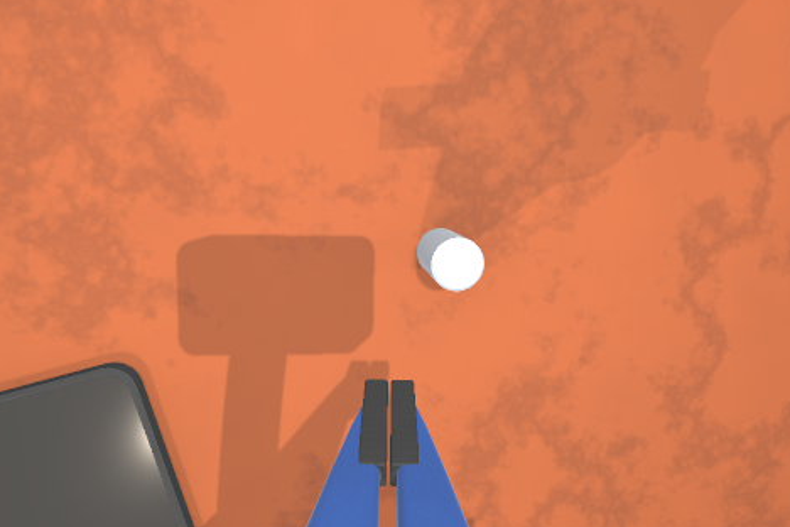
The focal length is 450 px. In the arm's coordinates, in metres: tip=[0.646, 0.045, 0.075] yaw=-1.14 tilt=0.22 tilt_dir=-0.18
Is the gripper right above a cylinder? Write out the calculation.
Cylinder: pixel (451, 259)
Going straight down, the gripper lands at: (374, 331)
Error right in the image ≈ 0.024 m
Error up in the image ≈ 0.036 m
Image right, in the arm's axes = (cos(yaw), sin(yaw)) = (cos(-1.14), sin(-1.14)) = (0.418, -0.909)
Image up, in the arm's axes = (-sin(yaw), cos(yaw)) = (0.909, 0.418)
Move = error right × image right + error up × image up = 0.024 × (0.418, -0.909) + 0.036 × (0.909, 0.418) = (0.043, -0.007) m
Goal = tip + move = (0.646, 0.045) + (0.043, -0.007) = (0.689, 0.038) m
Distance to move = √(0.043² + (-0.007)²) = 0.044 m
Lined up (within 0.02 m)? 0.044 ≥ 0.02, so no
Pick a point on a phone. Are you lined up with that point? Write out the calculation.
Phone: pixel (71, 472)
Going straight down, the gripper lands at: (374, 331)
Error right in the image ≈ -0.118 m
Error up in the image ≈ -0.049 m
Image right, in the arm's axes = (cos(yaw), sin(yaw)) = (cos(-1.14), sin(-1.14)) = (0.418, -0.909)
Image up, in the arm's axes = (-sin(yaw), cos(yaw)) = (0.909, 0.418)
Move = error right × image right + error up × image up = -0.118 × (0.418, -0.909) + (-0.049) × (0.909, 0.418) = (-0.094, 0.087) m
Goal = tip + move = (0.646, 0.045) + (-0.094, 0.087) = (0.552, 0.132) m
Distance to move = √((-0.094)² + 0.087²) = 0.128 m
Lined up (within 0.02 m)? 0.128 ≥ 0.02, so no
